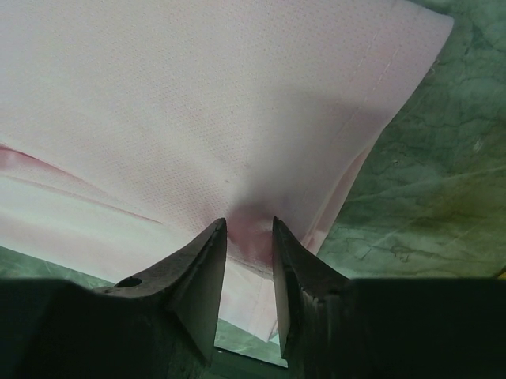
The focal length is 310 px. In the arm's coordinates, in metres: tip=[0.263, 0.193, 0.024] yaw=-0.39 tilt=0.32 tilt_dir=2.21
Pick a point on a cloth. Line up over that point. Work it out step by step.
Cloth: at (159, 118)
Where the gripper would land: (249, 222)
Error right in the picture ~ -0.040 m
Error up in the picture ~ 0.048 m
Picture right, in the arm's axes = (cos(yaw), sin(yaw)) = (cos(-0.39), sin(-0.39)) = (0.925, -0.380)
Picture up, in the arm's axes = (-sin(yaw), cos(yaw)) = (0.380, 0.925)
Move = error right * picture right + error up * picture up = -0.040 * (0.925, -0.380) + 0.048 * (0.380, 0.925) = (-0.019, 0.060) m
New position = tip + move = (0.263, 0.193) + (-0.019, 0.060) = (0.244, 0.253) m
Length of the move = sqrt((-0.019)**2 + 0.060**2) = 0.063 m
Lined up to begin with (within 0.02 m)? 0.063 >= 0.02, so no
